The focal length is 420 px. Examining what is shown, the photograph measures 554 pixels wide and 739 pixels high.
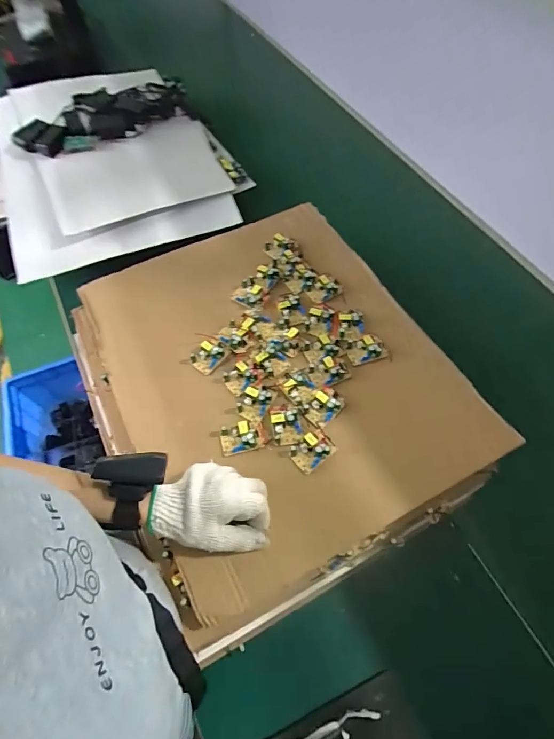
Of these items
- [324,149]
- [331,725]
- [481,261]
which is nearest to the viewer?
[331,725]

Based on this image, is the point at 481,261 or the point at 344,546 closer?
the point at 344,546

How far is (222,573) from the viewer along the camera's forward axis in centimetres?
45.0

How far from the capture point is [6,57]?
1.108 meters

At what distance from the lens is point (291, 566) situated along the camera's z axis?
45.8 cm

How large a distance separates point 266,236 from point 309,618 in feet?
1.787

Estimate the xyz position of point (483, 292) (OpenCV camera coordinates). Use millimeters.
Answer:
(465, -172, 953)

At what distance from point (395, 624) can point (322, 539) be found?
0.162 m

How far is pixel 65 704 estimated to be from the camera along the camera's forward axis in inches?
8.24

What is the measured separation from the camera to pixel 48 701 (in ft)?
0.664

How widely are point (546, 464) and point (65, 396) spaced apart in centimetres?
125.6

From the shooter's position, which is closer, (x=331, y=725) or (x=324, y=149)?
(x=331, y=725)

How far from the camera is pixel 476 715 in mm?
464

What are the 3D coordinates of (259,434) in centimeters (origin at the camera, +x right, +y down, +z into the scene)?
(-2.2, 8.1, 52.3)

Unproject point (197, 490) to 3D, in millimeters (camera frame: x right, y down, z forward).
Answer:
(-84, 127, 444)

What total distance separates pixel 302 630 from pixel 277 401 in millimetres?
282

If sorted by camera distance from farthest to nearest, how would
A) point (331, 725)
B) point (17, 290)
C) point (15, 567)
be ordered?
point (17, 290) → point (331, 725) → point (15, 567)

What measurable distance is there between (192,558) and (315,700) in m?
0.217

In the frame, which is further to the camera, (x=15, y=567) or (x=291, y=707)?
(x=291, y=707)

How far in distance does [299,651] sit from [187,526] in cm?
22.6

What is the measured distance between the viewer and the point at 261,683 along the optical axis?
1.618ft

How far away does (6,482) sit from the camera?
0.272 metres

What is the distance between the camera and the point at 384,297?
24.05 inches
